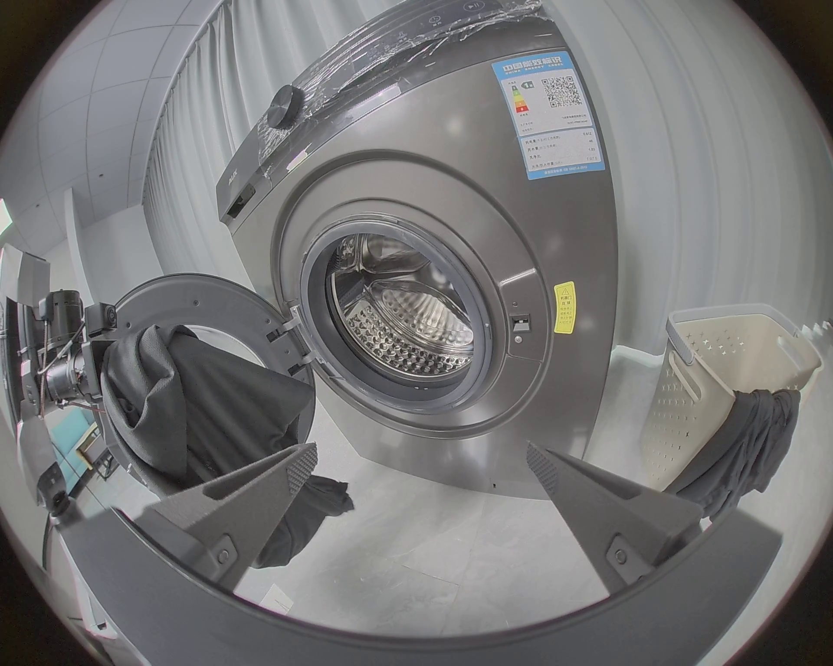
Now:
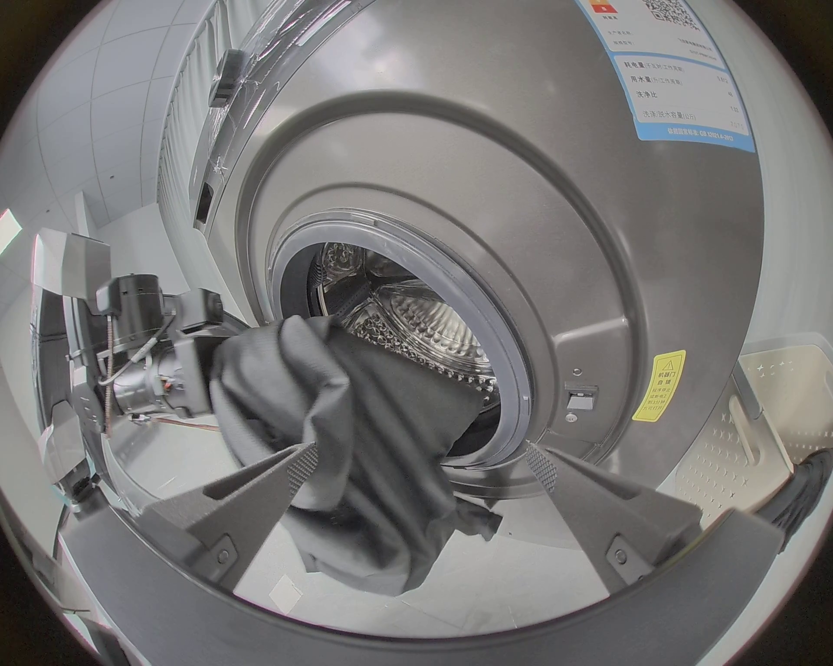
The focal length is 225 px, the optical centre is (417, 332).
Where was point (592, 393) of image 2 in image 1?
[527, 319]
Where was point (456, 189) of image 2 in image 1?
[443, 205]
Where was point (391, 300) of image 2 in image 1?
[382, 293]
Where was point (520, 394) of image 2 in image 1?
[483, 323]
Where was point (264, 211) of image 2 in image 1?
[305, 210]
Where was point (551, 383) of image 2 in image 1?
[502, 315]
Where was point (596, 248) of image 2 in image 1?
[512, 231]
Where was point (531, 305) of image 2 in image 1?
[484, 265]
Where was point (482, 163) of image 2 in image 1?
[456, 192]
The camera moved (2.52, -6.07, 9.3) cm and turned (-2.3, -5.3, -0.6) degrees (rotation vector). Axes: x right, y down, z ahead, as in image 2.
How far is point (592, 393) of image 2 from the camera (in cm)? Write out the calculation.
In image 1: (527, 319)
Lens distortion: too large to triangulate
Depth by eye ≈ 11.8 cm
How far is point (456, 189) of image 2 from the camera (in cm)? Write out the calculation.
In image 1: (443, 205)
Lens distortion: too large to triangulate
Depth by eye ≈ 9.9 cm
